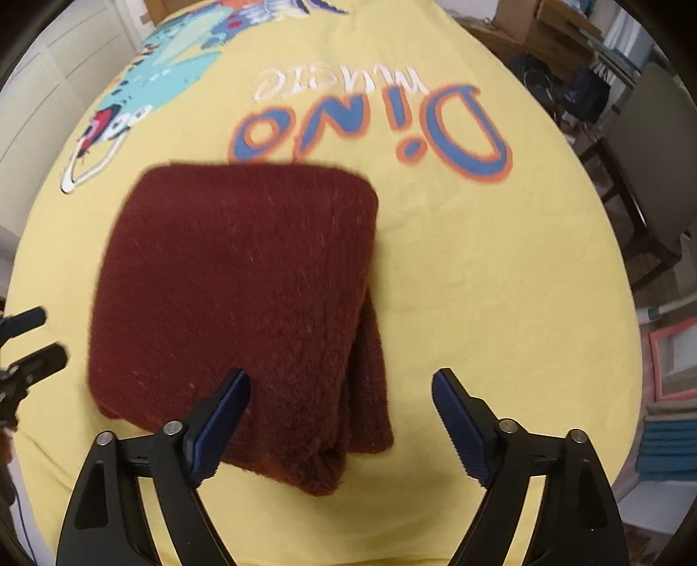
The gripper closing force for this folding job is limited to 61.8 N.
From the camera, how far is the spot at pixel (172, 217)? approximately 16.9 cm
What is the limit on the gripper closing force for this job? The gripper closing force is limited to 61.8 N.
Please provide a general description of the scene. A folded dark red cloth item lies on a yellow cover printed with a cartoon figure and colourful lettering. Dark gripper fingers reach in from the bottom of the view, and another dark gripper is partly visible at the left edge. A chair and various household items can be seen in the background.
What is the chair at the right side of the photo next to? The table with the yellow cover
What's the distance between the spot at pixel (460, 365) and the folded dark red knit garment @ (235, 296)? approximately 17.9 cm
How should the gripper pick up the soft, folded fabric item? Pinch the folded layers together and lift slowly.
